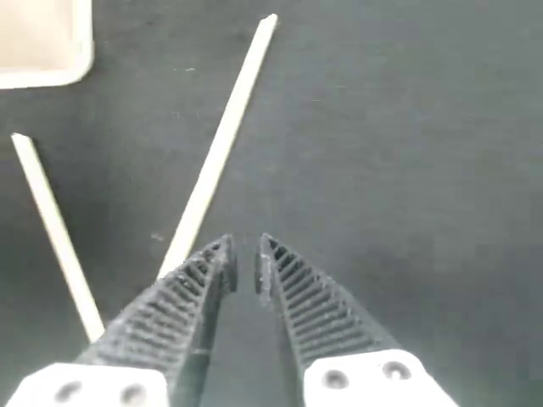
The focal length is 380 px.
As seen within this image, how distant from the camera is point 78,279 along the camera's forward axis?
0.650 ft

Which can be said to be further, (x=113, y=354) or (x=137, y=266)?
(x=137, y=266)

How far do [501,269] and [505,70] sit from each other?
118 millimetres

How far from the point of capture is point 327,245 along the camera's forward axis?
8.12 inches

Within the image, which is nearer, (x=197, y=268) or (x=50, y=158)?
(x=197, y=268)

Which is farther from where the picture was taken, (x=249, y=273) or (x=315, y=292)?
(x=249, y=273)

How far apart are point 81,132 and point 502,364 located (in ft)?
0.839

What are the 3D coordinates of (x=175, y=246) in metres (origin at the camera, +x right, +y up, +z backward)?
(-0.049, -0.025, -0.204)

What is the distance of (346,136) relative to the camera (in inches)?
8.61

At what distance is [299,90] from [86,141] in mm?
123

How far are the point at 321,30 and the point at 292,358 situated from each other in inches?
7.91

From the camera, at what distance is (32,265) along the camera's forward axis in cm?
20.1

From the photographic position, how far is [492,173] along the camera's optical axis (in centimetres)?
21.7

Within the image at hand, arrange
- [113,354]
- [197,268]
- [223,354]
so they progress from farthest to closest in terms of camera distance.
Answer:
[223,354] → [197,268] → [113,354]

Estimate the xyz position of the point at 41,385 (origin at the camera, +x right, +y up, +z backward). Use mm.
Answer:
(-42, -35, -72)

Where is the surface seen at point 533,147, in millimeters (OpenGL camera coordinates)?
(152, 29, -220)

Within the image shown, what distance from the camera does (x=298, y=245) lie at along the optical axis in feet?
0.675

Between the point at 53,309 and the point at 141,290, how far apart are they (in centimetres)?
4.5

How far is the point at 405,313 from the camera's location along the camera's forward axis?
20.0 centimetres

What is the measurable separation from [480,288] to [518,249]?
1.21 inches

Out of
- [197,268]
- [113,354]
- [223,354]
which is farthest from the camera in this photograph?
[223,354]

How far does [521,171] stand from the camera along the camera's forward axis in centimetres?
21.7

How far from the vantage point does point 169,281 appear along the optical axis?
0.103m
